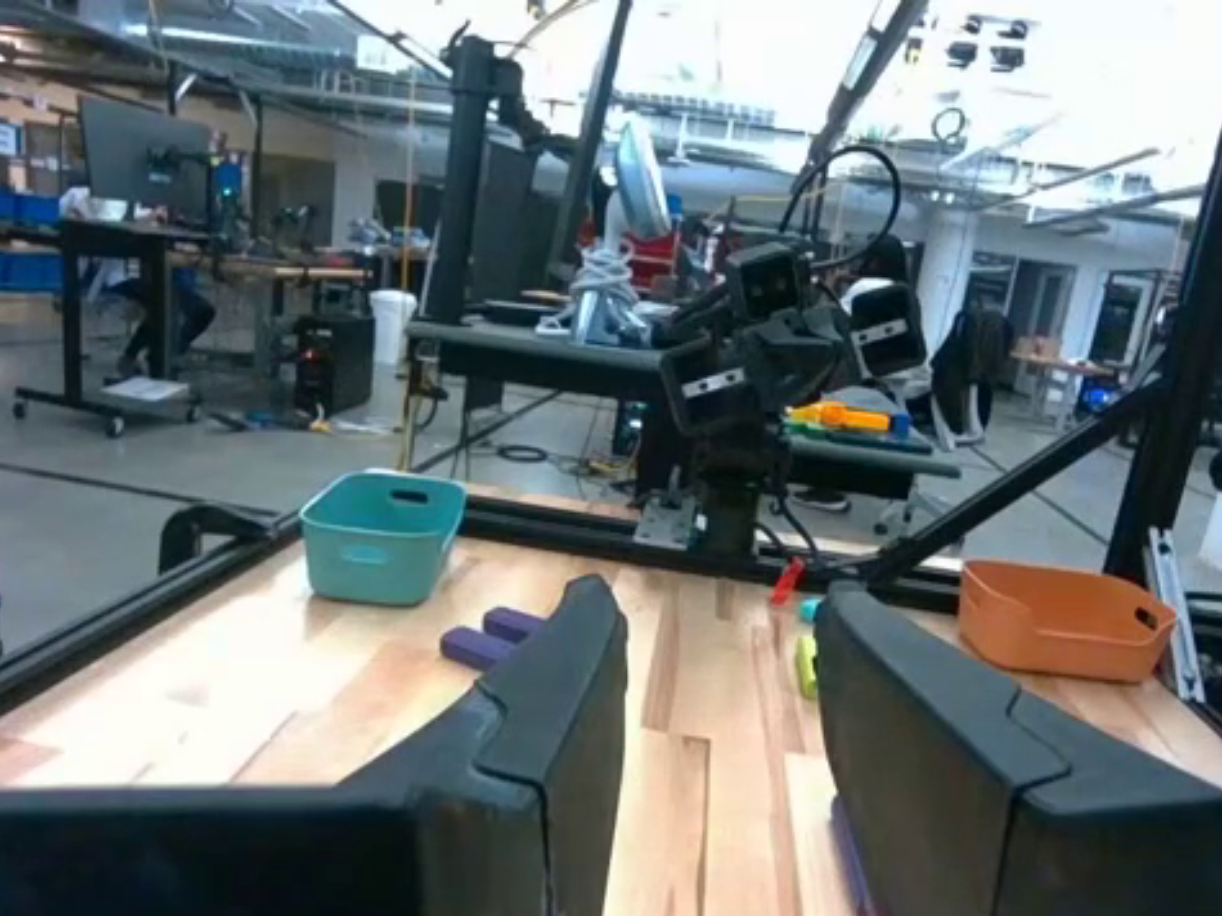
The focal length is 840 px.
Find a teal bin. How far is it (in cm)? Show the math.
Position in the image: (374, 536)
Endpoints: (304, 537), (454, 537)
Size in the image = 454 - 304 = 150 px
Physical size ≈ 10.4 cm
Distance from the camera = focal length * physical size / size in the image = 840 * 10.4 / 150 = 58.2 cm
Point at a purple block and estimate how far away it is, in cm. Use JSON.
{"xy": [472, 647], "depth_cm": 53.9}
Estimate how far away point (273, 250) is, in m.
4.309
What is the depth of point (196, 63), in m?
4.522
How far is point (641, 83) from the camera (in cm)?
437.6
